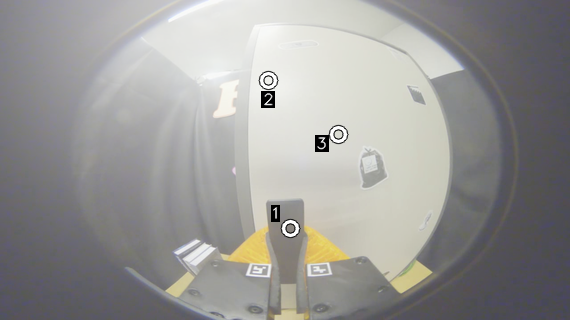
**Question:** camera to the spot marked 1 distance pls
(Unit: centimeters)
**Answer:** Relative to the camera, the spot marked 1 sits at a depth of 10.9 centimeters.

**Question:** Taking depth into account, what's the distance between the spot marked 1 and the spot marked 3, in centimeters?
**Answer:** The distance separating the spot marked 1 and the spot marked 3 is roughly 11.4 centimeters.

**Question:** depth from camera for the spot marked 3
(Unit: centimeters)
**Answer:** The image puts the spot marked 3 at a depth of 14.3 centimeters.

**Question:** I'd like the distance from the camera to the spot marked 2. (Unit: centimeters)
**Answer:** The distance from the camera to the spot marked 2 is 14.5 centimeters.

